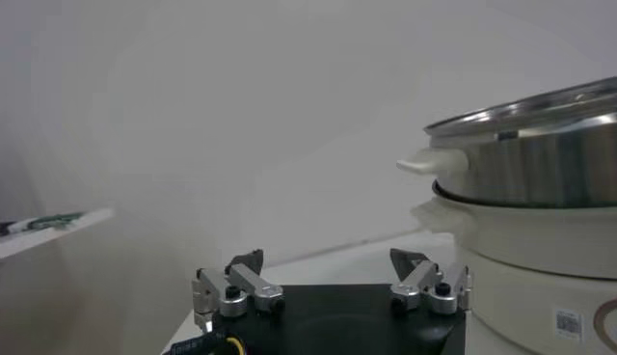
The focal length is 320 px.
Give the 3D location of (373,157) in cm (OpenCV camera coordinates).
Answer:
(12.4, -4.5, 63.4)

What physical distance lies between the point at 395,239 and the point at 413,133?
216 millimetres

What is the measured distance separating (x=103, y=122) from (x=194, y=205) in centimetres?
24.3

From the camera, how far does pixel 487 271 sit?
0.986ft

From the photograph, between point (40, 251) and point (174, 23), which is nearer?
point (174, 23)

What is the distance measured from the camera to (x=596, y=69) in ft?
1.952

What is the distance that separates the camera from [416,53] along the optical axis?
59.9 cm

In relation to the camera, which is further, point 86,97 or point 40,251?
point 40,251

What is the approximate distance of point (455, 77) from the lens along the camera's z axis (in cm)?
60.5

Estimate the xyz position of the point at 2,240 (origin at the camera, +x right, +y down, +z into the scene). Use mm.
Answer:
(-438, 85, 445)

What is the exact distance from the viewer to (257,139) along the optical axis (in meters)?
0.631

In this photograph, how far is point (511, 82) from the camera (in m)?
0.604

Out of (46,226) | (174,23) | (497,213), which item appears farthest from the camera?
(174,23)

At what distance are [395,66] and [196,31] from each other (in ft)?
1.265

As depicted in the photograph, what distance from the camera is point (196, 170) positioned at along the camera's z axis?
2.109ft

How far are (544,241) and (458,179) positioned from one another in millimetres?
85

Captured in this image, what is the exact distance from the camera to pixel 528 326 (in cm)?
27.1

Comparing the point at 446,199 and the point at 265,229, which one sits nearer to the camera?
the point at 446,199

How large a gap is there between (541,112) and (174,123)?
0.598m

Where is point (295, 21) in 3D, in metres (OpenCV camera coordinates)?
(-0.030, -0.298, 0.593)

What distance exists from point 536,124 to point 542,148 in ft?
0.056

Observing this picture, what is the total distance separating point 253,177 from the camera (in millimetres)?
644

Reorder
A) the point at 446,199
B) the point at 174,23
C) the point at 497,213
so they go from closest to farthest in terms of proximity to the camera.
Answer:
the point at 497,213
the point at 446,199
the point at 174,23
